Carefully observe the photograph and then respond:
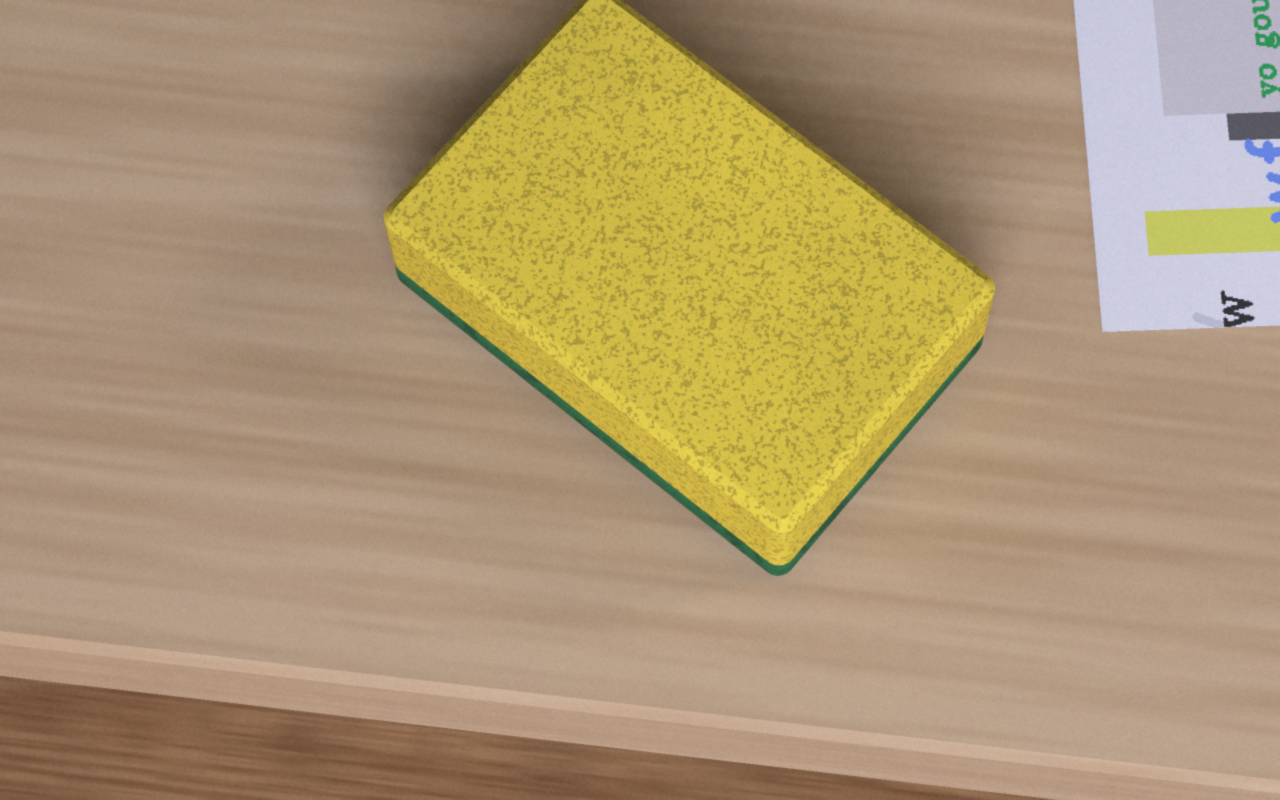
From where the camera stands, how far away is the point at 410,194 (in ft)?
1.91

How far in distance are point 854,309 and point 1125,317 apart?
0.204 ft

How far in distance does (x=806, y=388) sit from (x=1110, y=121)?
3.76 inches

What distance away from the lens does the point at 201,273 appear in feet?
2.00

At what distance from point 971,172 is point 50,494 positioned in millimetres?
188

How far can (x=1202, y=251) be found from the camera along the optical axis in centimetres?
60.7

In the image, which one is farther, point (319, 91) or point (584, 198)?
point (319, 91)

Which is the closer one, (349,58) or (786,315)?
(786,315)

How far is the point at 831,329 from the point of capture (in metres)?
0.57

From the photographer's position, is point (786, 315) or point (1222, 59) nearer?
point (786, 315)

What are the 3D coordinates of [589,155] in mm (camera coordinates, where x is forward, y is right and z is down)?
(583, -9, -45)

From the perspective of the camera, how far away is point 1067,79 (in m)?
0.62

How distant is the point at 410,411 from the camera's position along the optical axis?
59.9cm

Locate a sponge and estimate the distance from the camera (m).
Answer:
(689, 279), 0.574 m

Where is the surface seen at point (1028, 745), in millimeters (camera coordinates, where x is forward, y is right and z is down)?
(575, 71, 63)

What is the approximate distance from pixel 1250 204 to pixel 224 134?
7.92 inches

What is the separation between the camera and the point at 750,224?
22.75 inches

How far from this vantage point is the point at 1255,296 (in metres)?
0.60
